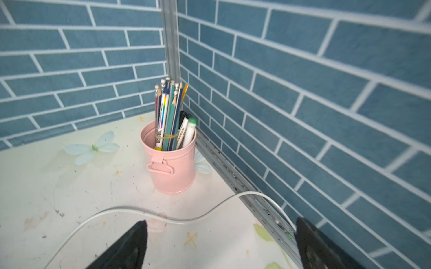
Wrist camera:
Relative to the gripper, the pink pencil cup near x=171, y=167 is on the left.
Counting only the direction the gripper points, the pink pencil cup near x=171, y=167 is ahead of the jaw tips by 15.0 cm.
